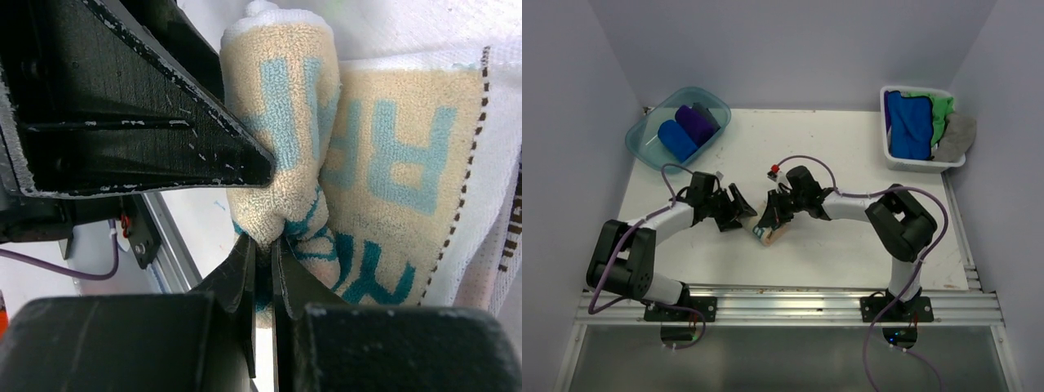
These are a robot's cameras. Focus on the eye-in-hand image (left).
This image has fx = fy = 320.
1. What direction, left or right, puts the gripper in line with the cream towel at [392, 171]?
Right, no doubt.
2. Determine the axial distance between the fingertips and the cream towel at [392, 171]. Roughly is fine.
The cream towel at [392, 171]: 2 centimeters.
